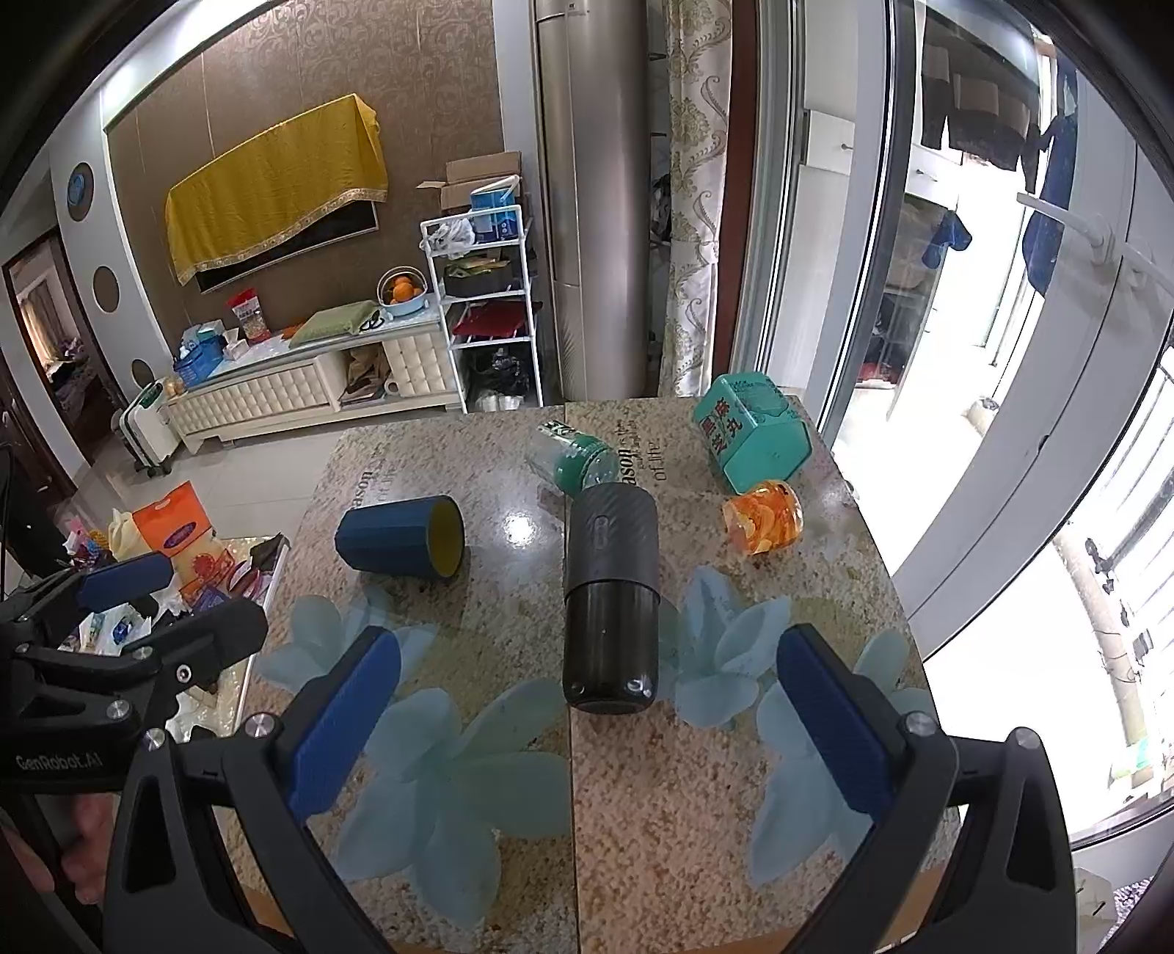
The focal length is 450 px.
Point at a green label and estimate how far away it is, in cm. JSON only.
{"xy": [577, 459], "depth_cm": 41.8}
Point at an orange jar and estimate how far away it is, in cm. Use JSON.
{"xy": [764, 518], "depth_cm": 35.7}
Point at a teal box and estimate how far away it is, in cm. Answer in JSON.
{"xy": [749, 434], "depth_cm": 40.5}
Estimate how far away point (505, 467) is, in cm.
49.3
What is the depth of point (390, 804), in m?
0.257
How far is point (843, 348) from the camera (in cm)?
83.7
